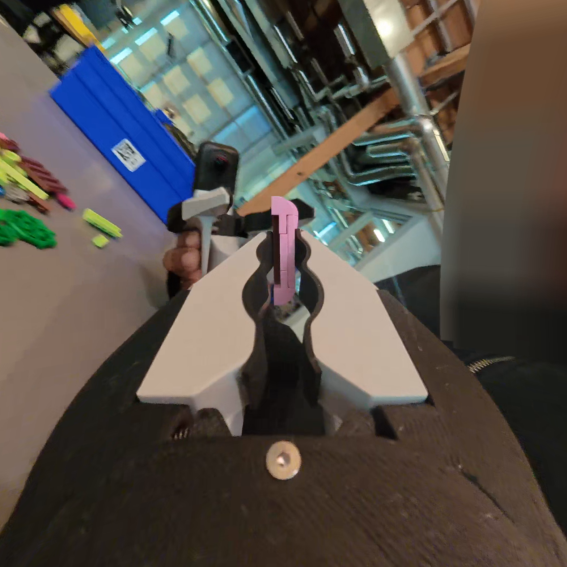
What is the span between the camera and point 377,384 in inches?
2.68

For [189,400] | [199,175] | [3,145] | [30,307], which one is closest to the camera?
[189,400]

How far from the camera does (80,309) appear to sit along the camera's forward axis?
180 millimetres

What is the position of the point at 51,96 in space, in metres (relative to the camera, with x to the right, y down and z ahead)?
(-0.349, -0.283, 0.425)

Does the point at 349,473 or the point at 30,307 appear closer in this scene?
the point at 349,473

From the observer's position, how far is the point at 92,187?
0.329 meters

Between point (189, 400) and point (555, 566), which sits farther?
point (189, 400)

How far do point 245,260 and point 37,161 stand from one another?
0.252 m

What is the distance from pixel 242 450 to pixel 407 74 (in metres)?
3.149

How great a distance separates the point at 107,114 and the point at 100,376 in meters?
0.515

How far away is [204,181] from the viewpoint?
294 mm

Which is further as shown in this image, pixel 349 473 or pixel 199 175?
pixel 199 175

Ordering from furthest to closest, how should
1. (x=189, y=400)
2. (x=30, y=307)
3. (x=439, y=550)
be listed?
(x=30, y=307)
(x=189, y=400)
(x=439, y=550)

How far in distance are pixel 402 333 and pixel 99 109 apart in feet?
1.803

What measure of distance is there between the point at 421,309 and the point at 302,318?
9.941 feet

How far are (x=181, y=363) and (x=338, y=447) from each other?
0.134 ft

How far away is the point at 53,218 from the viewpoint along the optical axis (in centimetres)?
21.9

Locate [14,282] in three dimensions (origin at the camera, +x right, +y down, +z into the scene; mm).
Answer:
(-137, -1, 151)

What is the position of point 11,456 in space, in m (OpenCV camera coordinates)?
(-0.091, 0.058, 0.105)

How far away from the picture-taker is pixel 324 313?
8.6cm

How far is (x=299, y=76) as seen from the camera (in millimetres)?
4004

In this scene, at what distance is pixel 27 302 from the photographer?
15.0 centimetres

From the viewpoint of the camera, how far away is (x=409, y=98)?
246.4 centimetres
